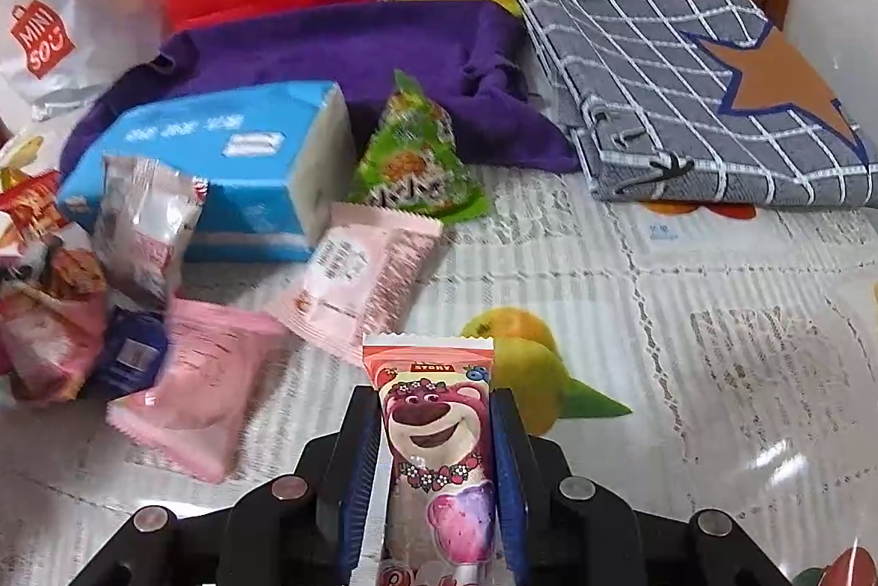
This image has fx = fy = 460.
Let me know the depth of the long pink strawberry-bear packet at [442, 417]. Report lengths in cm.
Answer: About 10.3 centimeters
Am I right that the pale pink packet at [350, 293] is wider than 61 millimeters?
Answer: No
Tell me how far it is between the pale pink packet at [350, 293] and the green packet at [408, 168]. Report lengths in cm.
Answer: About 6.3 centimeters
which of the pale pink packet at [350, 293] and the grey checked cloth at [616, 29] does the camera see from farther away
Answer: The grey checked cloth
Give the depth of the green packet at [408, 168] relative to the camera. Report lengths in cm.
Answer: About 20.5 centimeters
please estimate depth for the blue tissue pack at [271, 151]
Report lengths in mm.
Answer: About 184 millimeters
